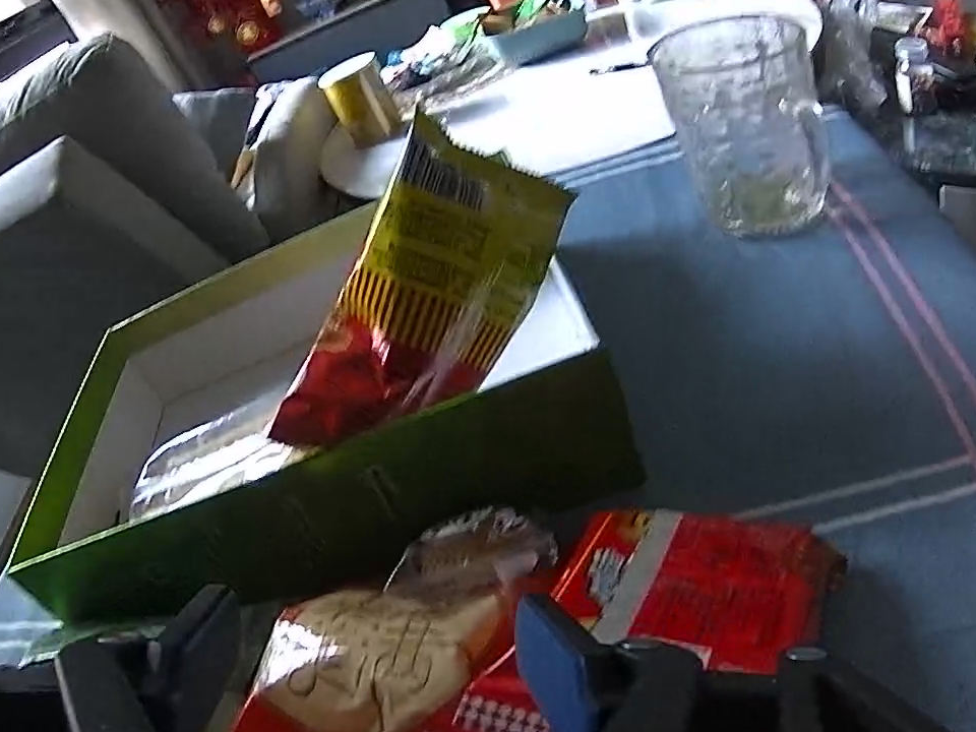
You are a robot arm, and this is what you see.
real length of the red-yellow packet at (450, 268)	10.6 cm
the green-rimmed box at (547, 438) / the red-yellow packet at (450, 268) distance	6.8 cm
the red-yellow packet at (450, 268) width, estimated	6.4 cm
